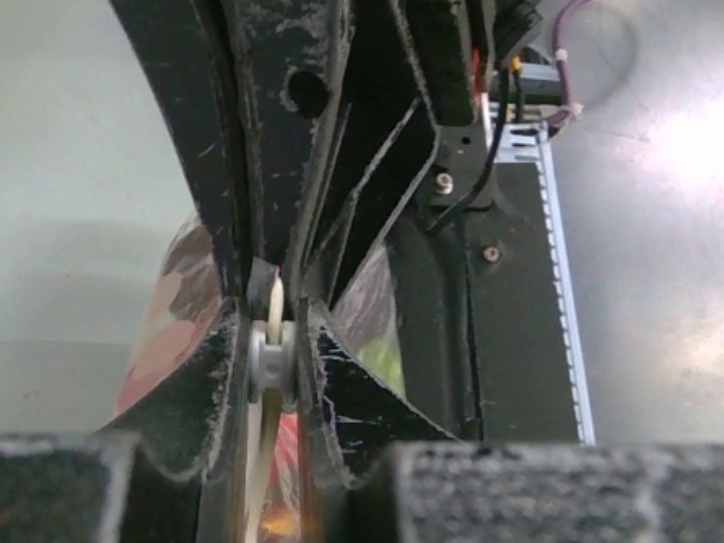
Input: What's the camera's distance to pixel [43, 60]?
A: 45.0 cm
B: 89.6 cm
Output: A
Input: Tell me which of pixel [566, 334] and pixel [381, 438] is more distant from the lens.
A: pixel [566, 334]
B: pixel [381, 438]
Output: A
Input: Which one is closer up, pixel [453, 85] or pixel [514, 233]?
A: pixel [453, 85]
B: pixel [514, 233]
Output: A
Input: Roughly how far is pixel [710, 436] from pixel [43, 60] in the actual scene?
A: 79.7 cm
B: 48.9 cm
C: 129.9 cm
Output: B
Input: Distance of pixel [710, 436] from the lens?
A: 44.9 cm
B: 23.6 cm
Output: A
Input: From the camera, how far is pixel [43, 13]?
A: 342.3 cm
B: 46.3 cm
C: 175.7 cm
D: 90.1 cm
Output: B
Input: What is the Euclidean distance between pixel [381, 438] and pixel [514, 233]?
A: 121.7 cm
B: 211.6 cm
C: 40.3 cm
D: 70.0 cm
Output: C
